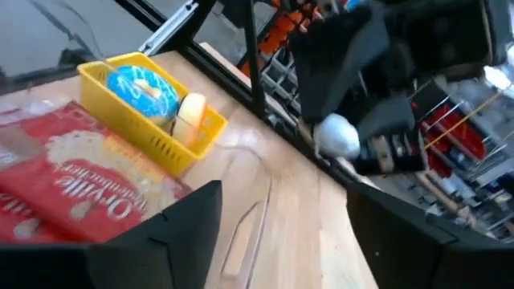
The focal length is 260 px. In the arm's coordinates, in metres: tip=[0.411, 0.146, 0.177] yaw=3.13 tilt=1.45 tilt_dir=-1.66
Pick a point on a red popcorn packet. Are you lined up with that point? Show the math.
Red popcorn packet: at (90, 184)
Going straight down, the gripper lands: below the image
Error right in the image ≈ -0.082 m
Error up in the image ≈ 0.065 m
Image right, in the arm's axes = (cos(yaw), sin(yaw)) = (cos(3.13), sin(3.13)) = (-1.000, 0.012)
Image up, in the arm's axes = (-sin(yaw), cos(yaw)) = (-0.012, -1.000)
Move = error right * image right + error up * image up = -0.082 * (-1.000, 0.012) + 0.065 * (-0.012, -1.000) = (0.081, -0.066) m
New position = tip + move = (0.411, 0.146) + (0.081, -0.066) = (0.492, 0.080) m
Length of the move = sqrt(0.081^2 + (-0.066)^2) = 0.104 m
Lined up (within 0.02 m)? 0.104 >= 0.02, so no
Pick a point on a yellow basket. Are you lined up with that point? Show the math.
Yellow basket: at (124, 120)
Going straight down, the gripper lands: below the image
Error right in the image ≈ -0.101 m
Error up in the image ≈ 0.161 m
Image right, in the arm's axes = (cos(yaw), sin(yaw)) = (cos(3.13), sin(3.13)) = (-1.000, 0.012)
Image up, in the arm's axes = (-sin(yaw), cos(yaw)) = (-0.012, -1.000)
Move = error right * image right + error up * image up = -0.101 * (-1.000, 0.012) + 0.161 * (-0.012, -1.000) = (0.099, -0.162) m
New position = tip + move = (0.411, 0.146) + (0.099, -0.162) = (0.510, -0.016) m
Length of the move = sqrt(0.099^2 + (-0.162)^2) = 0.190 m
Lined up (within 0.02 m)? 0.190 >= 0.02, so no
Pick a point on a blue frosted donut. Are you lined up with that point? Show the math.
Blue frosted donut: at (159, 107)
Going straight down, the gripper lands: below the image
Error right in the image ≈ -0.079 m
Error up in the image ≈ 0.179 m
Image right, in the arm's axes = (cos(yaw), sin(yaw)) = (cos(3.13), sin(3.13)) = (-1.000, 0.012)
Image up, in the arm's axes = (-sin(yaw), cos(yaw)) = (-0.012, -1.000)
Move = error right * image right + error up * image up = -0.079 * (-1.000, 0.012) + 0.179 * (-0.012, -1.000) = (0.077, -0.180) m
New position = tip + move = (0.411, 0.146) + (0.077, -0.180) = (0.488, -0.034) m
Length of the move = sqrt(0.077^2 + (-0.180)^2) = 0.196 m
Lined up (within 0.02 m)? 0.196 >= 0.02, so no
